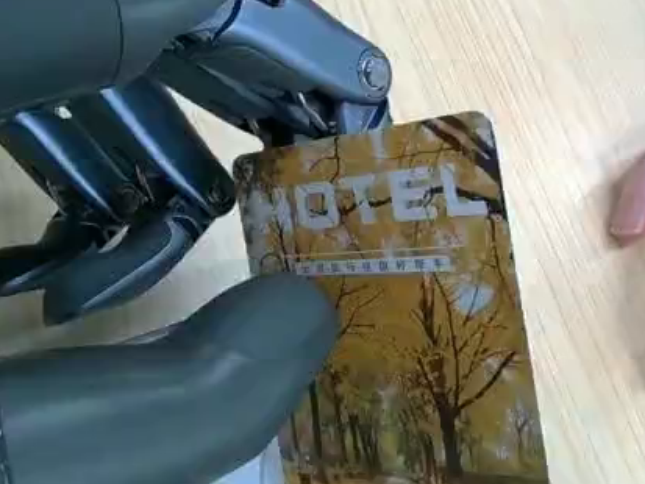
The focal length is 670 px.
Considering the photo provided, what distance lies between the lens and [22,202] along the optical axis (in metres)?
0.184

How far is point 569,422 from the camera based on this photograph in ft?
0.764

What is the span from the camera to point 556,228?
0.262 metres

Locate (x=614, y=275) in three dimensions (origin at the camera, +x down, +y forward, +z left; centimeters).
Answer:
(1.3, 26.9, -11.8)

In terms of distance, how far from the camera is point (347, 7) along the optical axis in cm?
24.5

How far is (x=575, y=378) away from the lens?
24.0 centimetres

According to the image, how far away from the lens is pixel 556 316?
24.6 cm

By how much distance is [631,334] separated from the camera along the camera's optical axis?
263 mm

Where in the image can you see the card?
(394,334)

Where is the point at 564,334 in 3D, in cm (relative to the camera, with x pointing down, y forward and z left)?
(3.4, 24.5, -8.9)

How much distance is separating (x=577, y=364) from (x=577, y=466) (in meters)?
0.036

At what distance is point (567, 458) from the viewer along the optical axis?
227 mm
